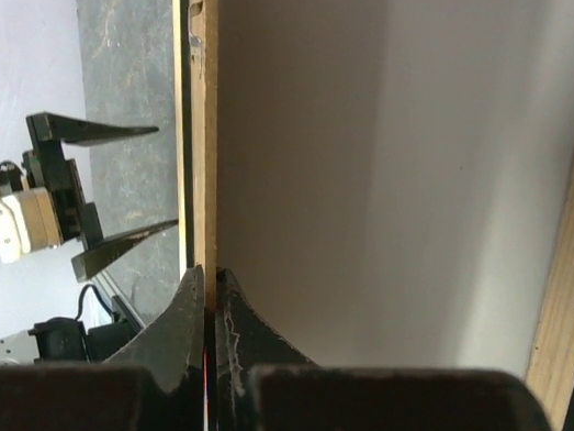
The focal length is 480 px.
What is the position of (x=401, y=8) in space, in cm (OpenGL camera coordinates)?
(4.5, 8.3, -20.1)

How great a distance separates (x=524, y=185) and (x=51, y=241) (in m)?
0.28

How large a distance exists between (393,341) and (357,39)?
5.32 inches

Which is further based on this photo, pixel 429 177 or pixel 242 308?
pixel 429 177

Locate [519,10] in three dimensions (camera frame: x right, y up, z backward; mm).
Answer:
(82, 73, -183)

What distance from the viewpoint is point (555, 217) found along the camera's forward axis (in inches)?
7.22

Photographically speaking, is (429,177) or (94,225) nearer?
(429,177)

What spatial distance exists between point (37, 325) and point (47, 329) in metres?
0.01

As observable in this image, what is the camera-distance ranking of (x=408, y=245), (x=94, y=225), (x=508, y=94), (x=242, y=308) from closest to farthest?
(x=242, y=308) < (x=508, y=94) < (x=408, y=245) < (x=94, y=225)

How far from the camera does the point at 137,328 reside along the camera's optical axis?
26.88 inches

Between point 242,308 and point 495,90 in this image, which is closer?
point 242,308

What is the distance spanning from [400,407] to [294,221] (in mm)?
187

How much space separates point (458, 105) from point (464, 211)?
43 millimetres

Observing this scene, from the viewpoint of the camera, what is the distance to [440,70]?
0.20m

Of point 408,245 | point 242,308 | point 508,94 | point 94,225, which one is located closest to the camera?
point 242,308

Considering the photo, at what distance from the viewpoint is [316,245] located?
0.727 feet

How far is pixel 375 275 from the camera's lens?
223mm

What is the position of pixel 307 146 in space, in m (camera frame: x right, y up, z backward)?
(0.008, 0.030, -0.214)

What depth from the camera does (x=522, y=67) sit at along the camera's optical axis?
18.6 centimetres

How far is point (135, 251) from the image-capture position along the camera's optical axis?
64.9cm

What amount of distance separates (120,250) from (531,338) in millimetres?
316

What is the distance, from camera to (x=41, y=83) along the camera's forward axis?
31.77 inches

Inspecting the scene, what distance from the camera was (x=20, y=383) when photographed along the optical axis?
0.03 meters
